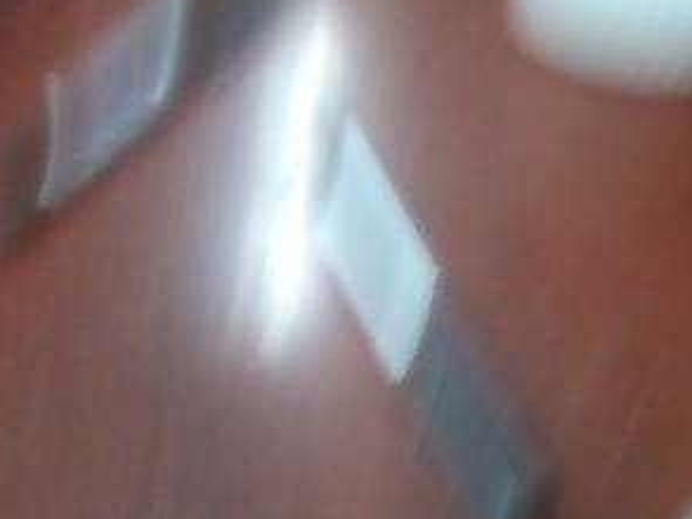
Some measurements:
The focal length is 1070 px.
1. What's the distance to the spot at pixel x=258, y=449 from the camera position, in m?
0.246 m.
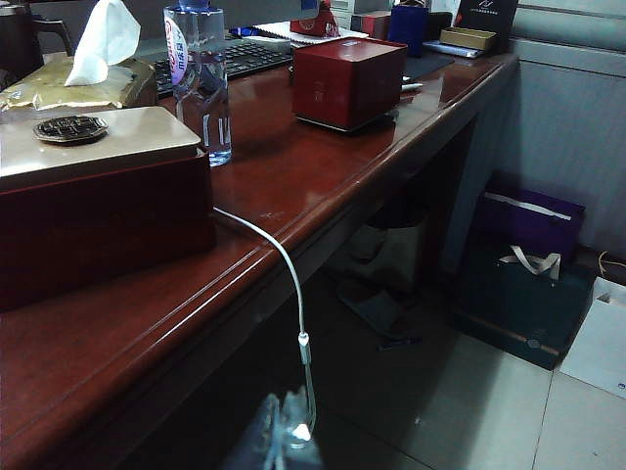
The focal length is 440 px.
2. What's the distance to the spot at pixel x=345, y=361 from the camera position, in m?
1.204 m.
